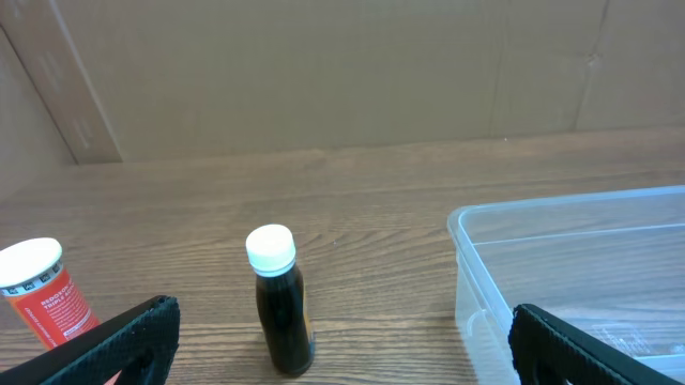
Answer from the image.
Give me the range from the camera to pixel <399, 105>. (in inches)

23.1 inches

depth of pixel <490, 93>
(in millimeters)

575 millimeters

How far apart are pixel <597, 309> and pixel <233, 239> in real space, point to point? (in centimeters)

36.7 centimeters

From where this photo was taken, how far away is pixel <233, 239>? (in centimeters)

41.1 centimeters

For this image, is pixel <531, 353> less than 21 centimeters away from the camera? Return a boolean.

True

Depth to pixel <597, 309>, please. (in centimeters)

28.8 centimeters

